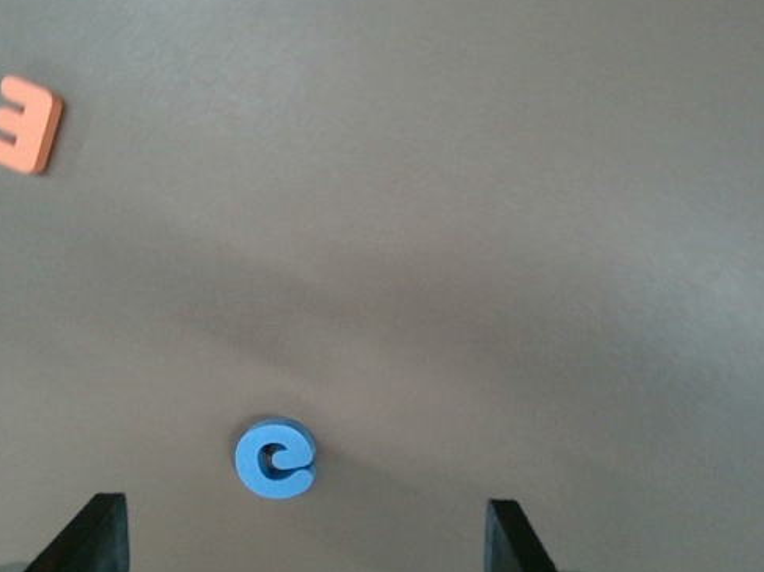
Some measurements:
### From the wrist camera, does the small blue letter at (275, 451) show up left or right of the gripper?
left

### Tell me the sideways distance I'd have to cover to line up with the orange letter at (32, 126). Answer in mm.
left: 105 millimeters

### How deep is the small blue letter at (275, 451) relative to the fingertips, in the gripper's pointing direction, in mm?
80 millimeters

### Robot, how far forward along the tool axis is the orange letter at (32, 126) from your fingertips, in mm?
68 millimeters

